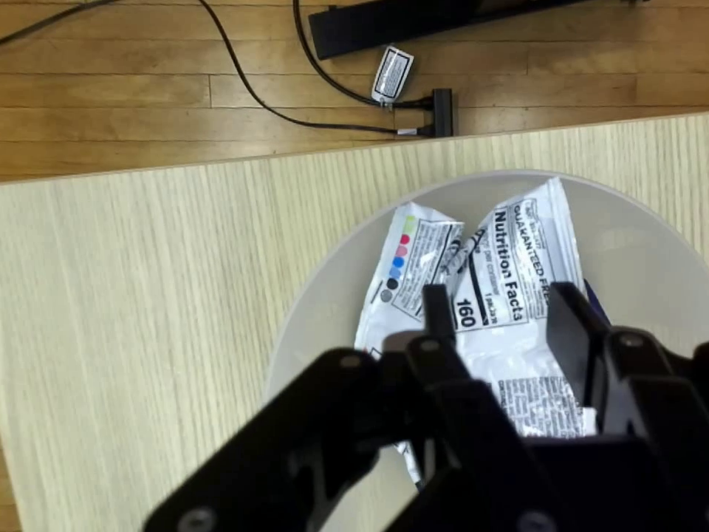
closer to camera: the bowl at (664, 258) or pixel (23, 253)?
the bowl at (664, 258)
What's the range from the camera to pixel (185, 507)?
8.2 cm
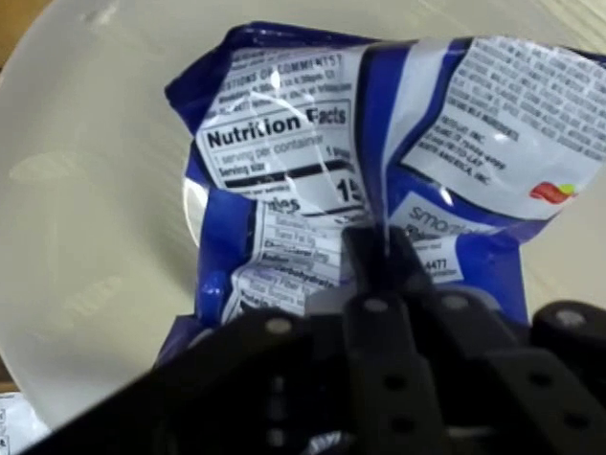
closer to camera: pixel (563, 431) or pixel (96, 89)?
pixel (563, 431)
What's the range from the camera to pixel (161, 208)?
29.7 cm
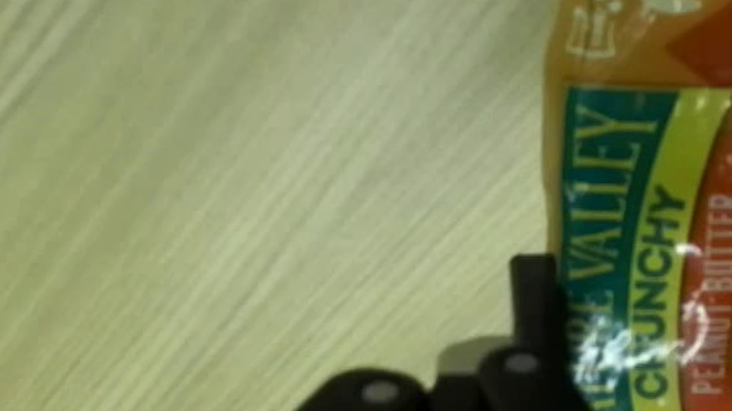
closer to camera: the orange-wrapped granola bar at (680, 177) or pixel (318, 102)?
the orange-wrapped granola bar at (680, 177)
What's the range from the camera to pixel (595, 347)?
14.9 cm
